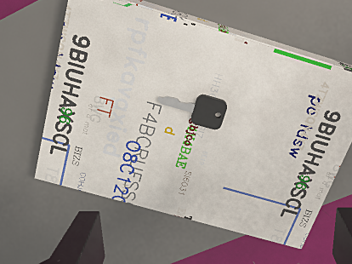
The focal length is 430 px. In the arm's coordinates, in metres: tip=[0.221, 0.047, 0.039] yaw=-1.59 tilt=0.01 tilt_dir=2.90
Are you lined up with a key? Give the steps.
Key: pixel (201, 109)
Where the gripper would land: (213, 112)
Gap right in the image ≈ -0.008 m
Gap up in the image ≈ 0.003 m
Image right, in the arm's axes = (cos(yaw), sin(yaw)) = (cos(-1.59), sin(-1.59)) = (-0.019, -1.000)
Image up, in the arm's axes = (-sin(yaw), cos(yaw)) = (1.000, -0.019)
Move = gap right × image right + gap up × image up = -0.008 × (-0.019, -1.000) + 0.003 × (1.000, -0.019) = (0.003, 0.008) m
Target = tip + move = (0.221, 0.047) + (0.003, 0.008) = (0.224, 0.055) m
Distance to move = √(0.003² + 0.008²) = 0.009 m
Lined up (within 0.02 m)? 0.009 < 0.02, so yes
